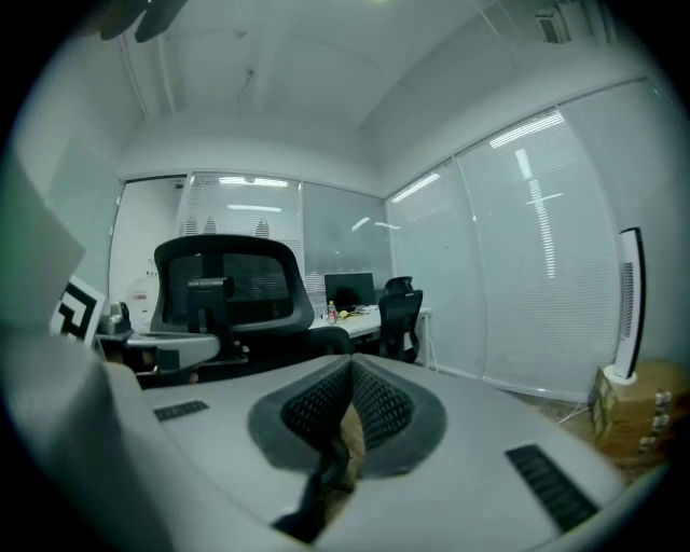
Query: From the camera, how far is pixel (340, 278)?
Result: Depth: 174.4cm.
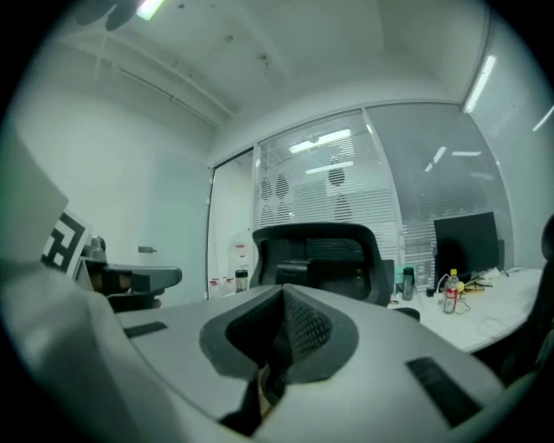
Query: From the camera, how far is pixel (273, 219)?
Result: Depth: 131.1cm.
